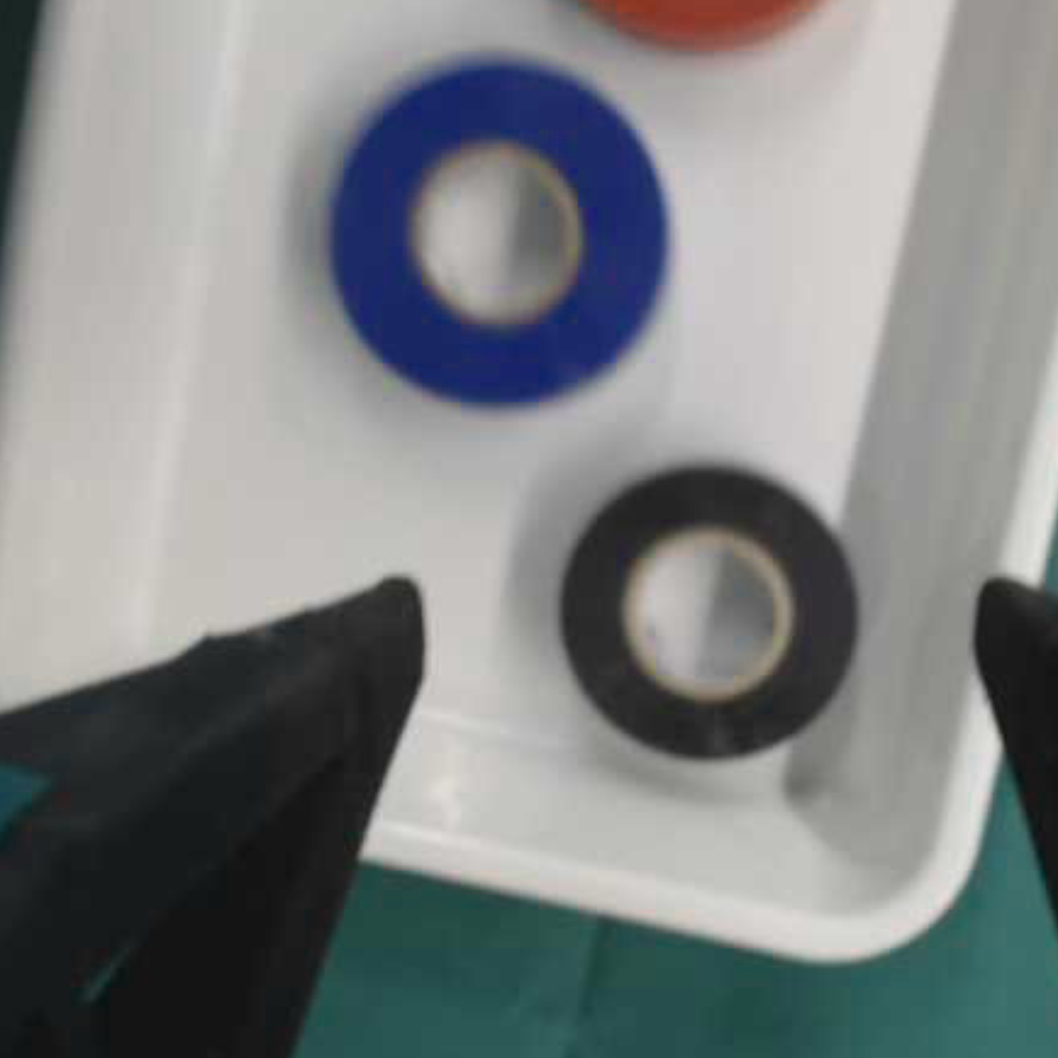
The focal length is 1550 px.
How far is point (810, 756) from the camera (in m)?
0.364
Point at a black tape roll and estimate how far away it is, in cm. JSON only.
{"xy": [725, 503], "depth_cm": 34.0}
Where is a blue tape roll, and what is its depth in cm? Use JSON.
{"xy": [491, 101], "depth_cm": 33.0}
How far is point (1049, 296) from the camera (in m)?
0.317
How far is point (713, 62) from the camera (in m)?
0.346
